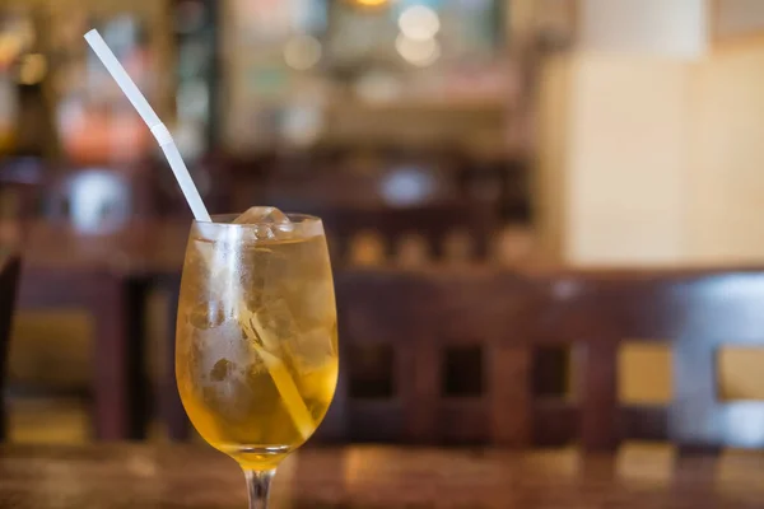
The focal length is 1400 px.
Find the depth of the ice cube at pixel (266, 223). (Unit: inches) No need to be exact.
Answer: I'd estimate 23 inches.
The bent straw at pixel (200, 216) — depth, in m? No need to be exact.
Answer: Looks like 0.61 meters.
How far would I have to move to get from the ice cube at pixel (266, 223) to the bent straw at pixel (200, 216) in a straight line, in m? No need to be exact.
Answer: Roughly 0.03 meters in a straight line.
